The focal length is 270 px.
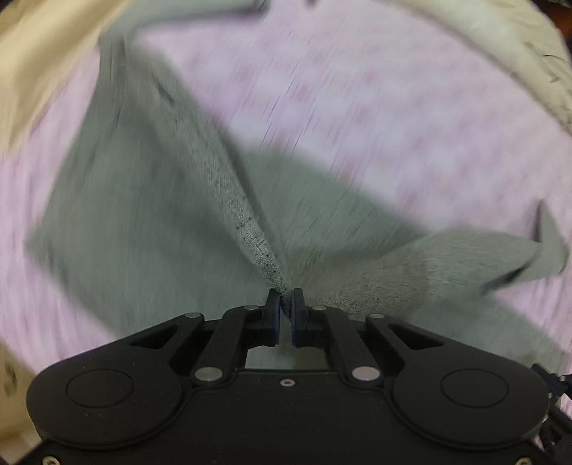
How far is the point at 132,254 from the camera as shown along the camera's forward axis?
20.7 cm

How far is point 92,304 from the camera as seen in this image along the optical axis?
0.652 ft

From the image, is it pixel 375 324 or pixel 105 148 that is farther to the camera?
pixel 105 148

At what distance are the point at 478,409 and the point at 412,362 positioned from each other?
2.4 cm

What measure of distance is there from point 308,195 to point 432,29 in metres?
0.552

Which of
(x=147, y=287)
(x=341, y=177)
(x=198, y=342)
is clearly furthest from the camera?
(x=341, y=177)

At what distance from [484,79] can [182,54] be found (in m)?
0.583

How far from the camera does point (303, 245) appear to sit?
23.8cm

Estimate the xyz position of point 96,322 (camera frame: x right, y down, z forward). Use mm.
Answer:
(-185, 82, 199)

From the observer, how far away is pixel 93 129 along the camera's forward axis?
0.235 metres

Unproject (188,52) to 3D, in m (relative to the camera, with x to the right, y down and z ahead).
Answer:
(-0.141, -0.259, 0.290)

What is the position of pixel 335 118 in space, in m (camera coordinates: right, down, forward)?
(0.054, -0.136, 0.285)

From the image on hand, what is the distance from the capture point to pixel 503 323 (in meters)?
0.244

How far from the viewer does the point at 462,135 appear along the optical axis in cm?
31.6

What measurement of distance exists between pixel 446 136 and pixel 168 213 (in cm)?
35.9

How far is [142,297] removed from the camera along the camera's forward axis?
0.653 feet

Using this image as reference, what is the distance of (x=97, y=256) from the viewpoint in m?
0.207

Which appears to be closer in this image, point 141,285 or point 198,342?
point 198,342

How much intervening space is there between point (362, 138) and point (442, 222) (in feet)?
0.438

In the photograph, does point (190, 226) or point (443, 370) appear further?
point (190, 226)

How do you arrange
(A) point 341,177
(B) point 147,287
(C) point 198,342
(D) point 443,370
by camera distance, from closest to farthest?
(D) point 443,370, (C) point 198,342, (B) point 147,287, (A) point 341,177

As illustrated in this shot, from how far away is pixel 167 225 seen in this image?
21.6 centimetres

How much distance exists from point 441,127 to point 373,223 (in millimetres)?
203
